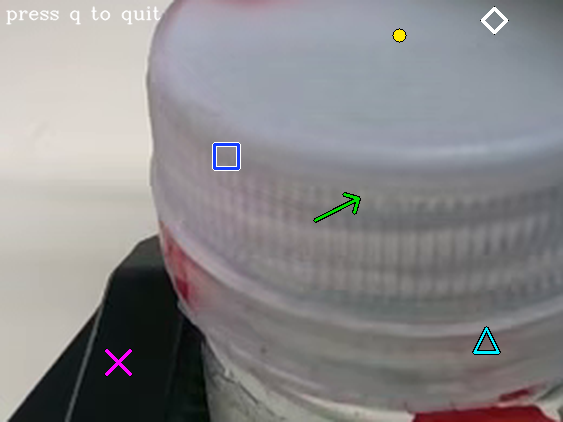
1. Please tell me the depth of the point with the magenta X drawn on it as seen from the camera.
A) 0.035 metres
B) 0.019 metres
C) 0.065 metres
C
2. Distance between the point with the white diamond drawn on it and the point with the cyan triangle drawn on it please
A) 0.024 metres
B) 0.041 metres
A
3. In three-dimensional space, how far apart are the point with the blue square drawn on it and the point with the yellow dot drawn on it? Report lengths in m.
0.016 metres
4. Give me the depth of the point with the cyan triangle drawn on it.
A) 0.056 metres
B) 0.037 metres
A
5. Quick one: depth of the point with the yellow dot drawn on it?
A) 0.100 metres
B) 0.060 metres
B
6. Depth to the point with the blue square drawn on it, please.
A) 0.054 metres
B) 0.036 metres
A
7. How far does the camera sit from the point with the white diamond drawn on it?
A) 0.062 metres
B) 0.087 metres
A
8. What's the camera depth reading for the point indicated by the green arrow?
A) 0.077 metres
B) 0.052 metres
B
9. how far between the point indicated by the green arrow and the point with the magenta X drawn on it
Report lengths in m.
0.024 metres
